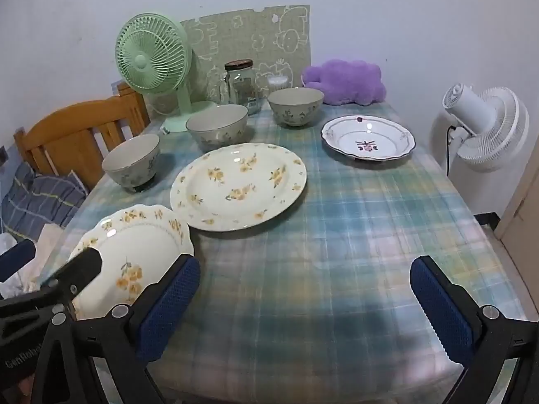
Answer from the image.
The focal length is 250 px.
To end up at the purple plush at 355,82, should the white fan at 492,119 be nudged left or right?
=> left
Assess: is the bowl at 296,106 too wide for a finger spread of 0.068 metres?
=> yes
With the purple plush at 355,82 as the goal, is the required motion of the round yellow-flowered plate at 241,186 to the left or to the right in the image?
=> right
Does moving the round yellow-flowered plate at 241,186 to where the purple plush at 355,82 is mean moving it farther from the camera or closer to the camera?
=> farther
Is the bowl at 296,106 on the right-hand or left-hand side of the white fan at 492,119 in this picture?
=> left
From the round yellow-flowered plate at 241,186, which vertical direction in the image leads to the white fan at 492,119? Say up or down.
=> up
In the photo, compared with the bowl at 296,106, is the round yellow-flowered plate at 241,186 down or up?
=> down
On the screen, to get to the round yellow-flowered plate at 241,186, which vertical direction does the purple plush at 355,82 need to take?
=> down
